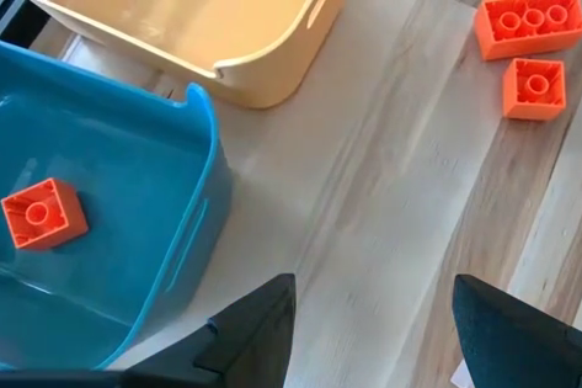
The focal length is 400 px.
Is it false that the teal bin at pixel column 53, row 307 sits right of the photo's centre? Yes
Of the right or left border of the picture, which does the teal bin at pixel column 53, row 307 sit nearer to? Left
